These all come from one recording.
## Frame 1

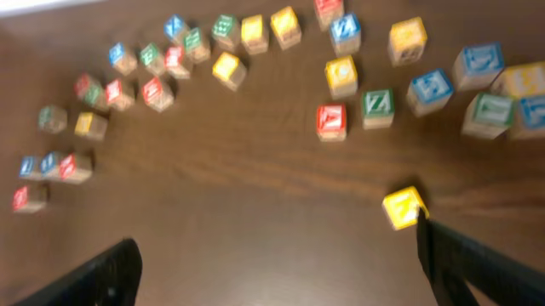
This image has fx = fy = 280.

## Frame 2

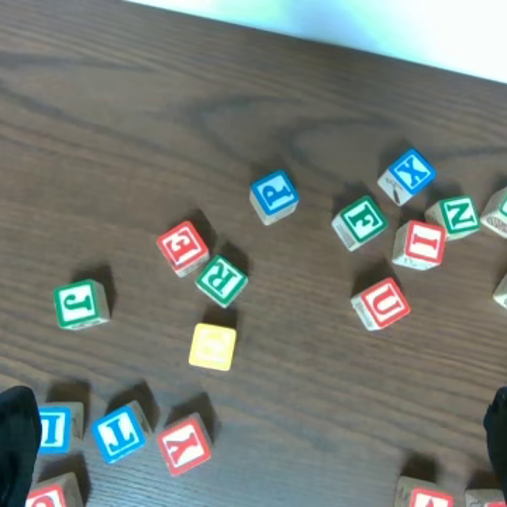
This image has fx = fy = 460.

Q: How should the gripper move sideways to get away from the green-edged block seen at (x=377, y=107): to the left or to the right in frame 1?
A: Left.
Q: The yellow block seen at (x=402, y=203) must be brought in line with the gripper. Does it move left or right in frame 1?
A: Left.
